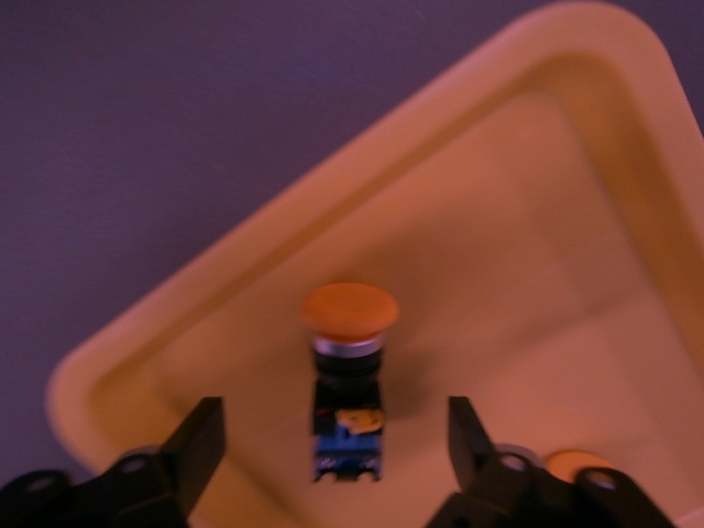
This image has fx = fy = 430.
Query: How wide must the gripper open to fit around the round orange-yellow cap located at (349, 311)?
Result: 0.04 metres
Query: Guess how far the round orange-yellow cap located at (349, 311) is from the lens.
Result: 0.16 metres
